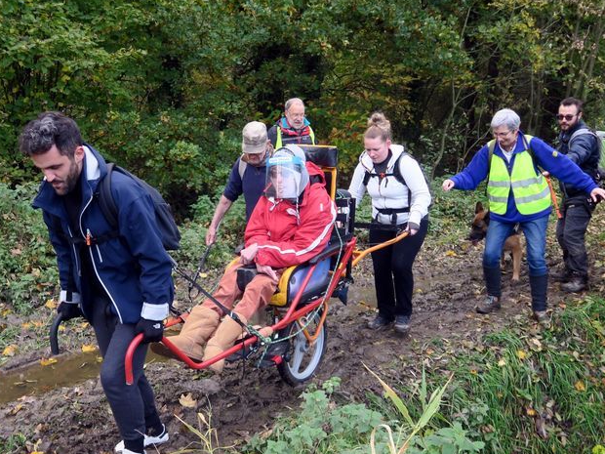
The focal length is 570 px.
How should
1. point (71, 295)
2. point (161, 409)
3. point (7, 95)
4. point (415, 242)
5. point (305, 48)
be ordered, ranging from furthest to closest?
point (305, 48) → point (7, 95) → point (415, 242) → point (161, 409) → point (71, 295)

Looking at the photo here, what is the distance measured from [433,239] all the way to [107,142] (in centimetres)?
651

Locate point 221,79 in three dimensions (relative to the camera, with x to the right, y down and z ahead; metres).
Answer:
(-1.71, -3.13, 12.15)

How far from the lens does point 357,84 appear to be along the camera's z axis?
14.4 metres

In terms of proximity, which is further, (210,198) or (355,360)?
(210,198)

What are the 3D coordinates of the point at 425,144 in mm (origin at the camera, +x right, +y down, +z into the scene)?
(3546, -2354, 16401)

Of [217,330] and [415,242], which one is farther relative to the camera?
[415,242]

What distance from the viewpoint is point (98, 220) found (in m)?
3.35

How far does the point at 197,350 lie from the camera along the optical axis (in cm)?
404

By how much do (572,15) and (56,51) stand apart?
1212cm

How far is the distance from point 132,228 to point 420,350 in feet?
11.5

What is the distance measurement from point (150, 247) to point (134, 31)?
901 centimetres

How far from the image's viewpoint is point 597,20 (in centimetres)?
1432

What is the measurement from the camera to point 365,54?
1355 cm

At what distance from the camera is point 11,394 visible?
5.31 meters

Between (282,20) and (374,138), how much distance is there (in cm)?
686

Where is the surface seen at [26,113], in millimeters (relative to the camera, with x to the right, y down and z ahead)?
(-4891, -2008, 10134)

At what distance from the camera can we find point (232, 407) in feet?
15.9

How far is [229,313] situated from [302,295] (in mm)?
760

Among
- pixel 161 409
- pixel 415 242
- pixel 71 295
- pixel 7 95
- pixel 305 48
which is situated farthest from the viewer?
pixel 305 48

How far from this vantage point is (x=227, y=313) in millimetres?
4185

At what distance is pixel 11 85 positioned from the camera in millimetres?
10128

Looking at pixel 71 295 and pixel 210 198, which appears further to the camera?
pixel 210 198
